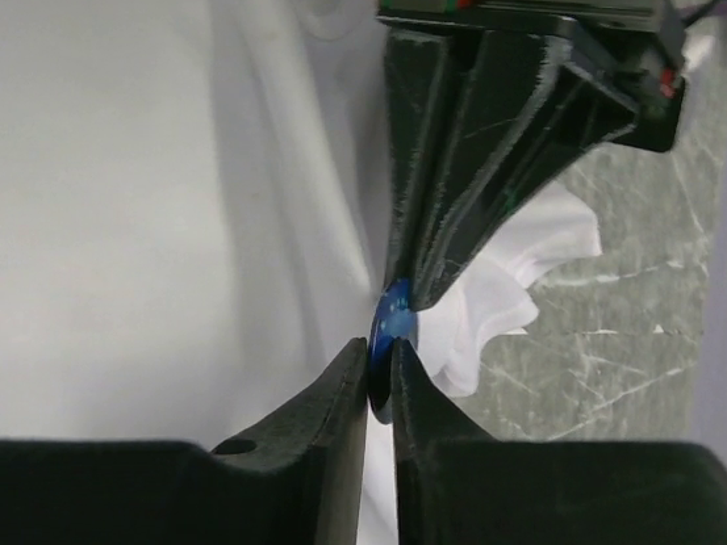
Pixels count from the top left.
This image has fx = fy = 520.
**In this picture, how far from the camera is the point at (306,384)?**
That's 23.1 cm.

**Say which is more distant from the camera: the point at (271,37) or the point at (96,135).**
Farther: the point at (271,37)

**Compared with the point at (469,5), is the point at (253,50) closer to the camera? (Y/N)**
N

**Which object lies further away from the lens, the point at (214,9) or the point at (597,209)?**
The point at (597,209) is further away.

